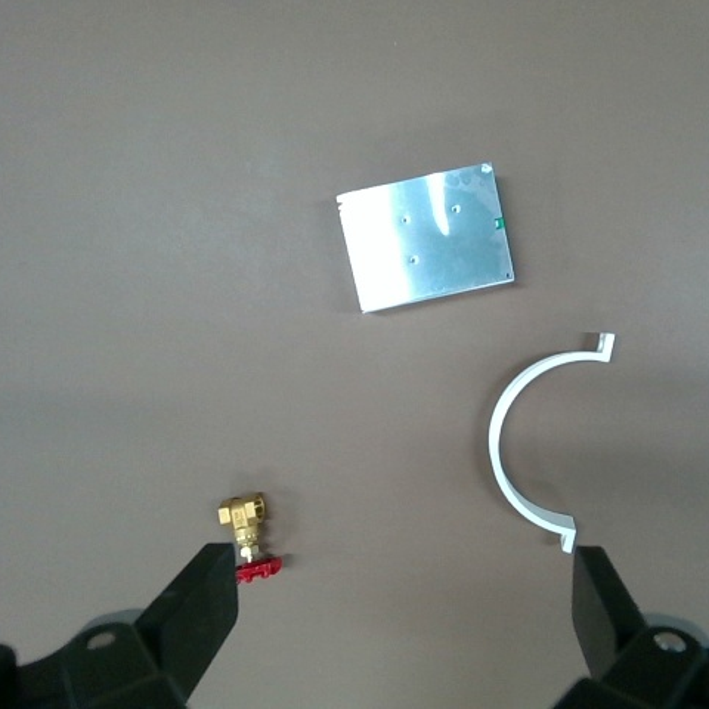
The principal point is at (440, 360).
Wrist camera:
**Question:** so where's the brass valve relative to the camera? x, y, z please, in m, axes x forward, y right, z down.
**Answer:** (0.514, -0.176, 0.150)

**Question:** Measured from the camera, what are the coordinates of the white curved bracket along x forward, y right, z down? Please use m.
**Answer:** (0.504, 0.050, 0.068)

